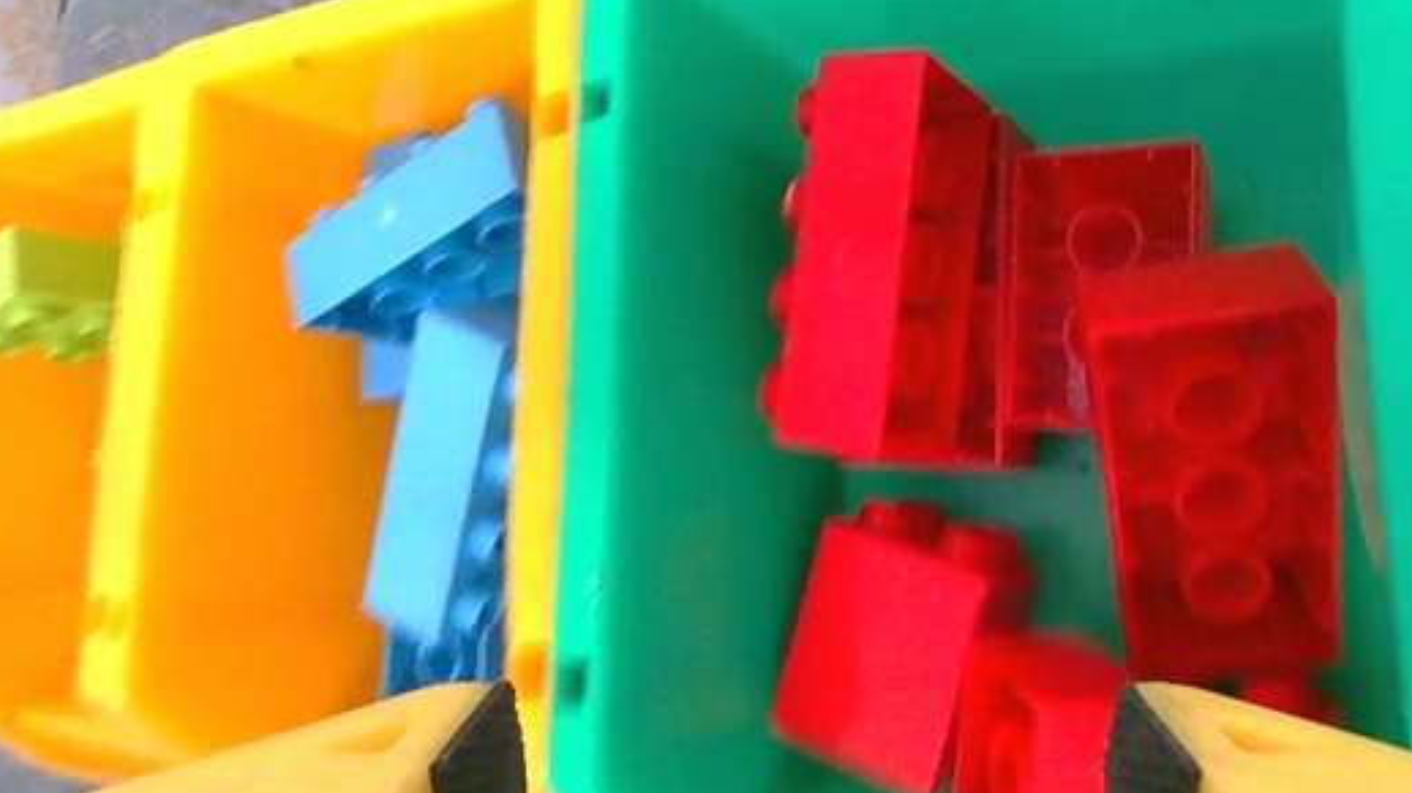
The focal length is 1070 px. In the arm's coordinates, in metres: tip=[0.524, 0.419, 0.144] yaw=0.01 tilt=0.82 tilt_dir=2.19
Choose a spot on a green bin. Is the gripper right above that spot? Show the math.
Green bin: pixel (611, 371)
Going straight down, the gripper lands at: (1069, 655)
Error right in the image ≈ -0.058 m
Error up in the image ≈ 0.041 m
Image right, in the arm's axes = (cos(yaw), sin(yaw)) = (cos(0.01), sin(0.01)) = (1.000, 0.010)
Image up, in the arm's axes = (-sin(yaw), cos(yaw)) = (-0.010, 1.000)
Move = error right * image right + error up * image up = -0.058 * (1.000, 0.010) + 0.041 * (-0.010, 1.000) = (-0.058, 0.040) m
Goal = tip + move = (0.524, 0.419) + (-0.058, 0.040) = (0.466, 0.459) m
Distance to move = sqrt((-0.058)^2 + 0.040^2) = 0.070 m
Lined up (within 0.02 m)? 0.070 >= 0.02, so no
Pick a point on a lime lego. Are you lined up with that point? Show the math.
Lime lego: pixel (23, 290)
Going straight down, the gripper lands at: (1069, 655)
Error right in the image ≈ -0.243 m
Error up in the image ≈ 0.074 m
Image right, in the arm's axes = (cos(yaw), sin(yaw)) = (cos(0.01), sin(0.01)) = (1.000, 0.010)
Image up, in the arm's axes = (-sin(yaw), cos(yaw)) = (-0.010, 1.000)
Move = error right * image right + error up * image up = -0.243 * (1.000, 0.010) + 0.074 * (-0.010, 1.000) = (-0.244, 0.072) m
Goal = tip + move = (0.524, 0.419) + (-0.244, 0.072) = (0.280, 0.491) m
Distance to move = sqrt((-0.244)^2 + 0.072^2) = 0.254 m
Lined up (within 0.02 m)? 0.254 >= 0.02, so no
